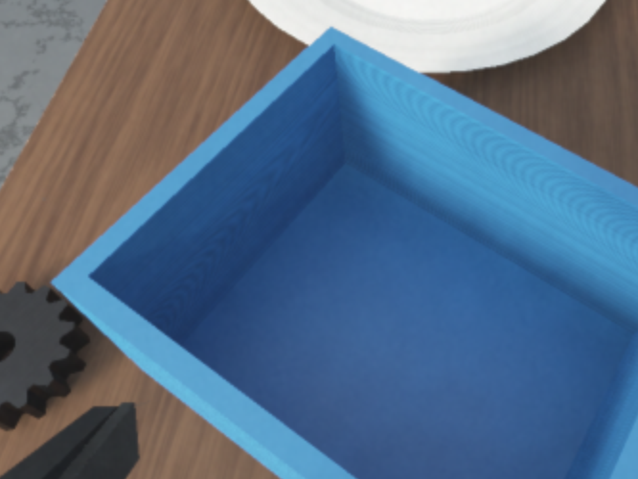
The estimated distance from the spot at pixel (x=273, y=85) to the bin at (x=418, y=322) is 11.6 cm.
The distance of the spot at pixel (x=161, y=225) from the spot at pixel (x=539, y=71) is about 22.4 cm.
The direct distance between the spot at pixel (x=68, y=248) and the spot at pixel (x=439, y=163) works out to 17.0 cm.
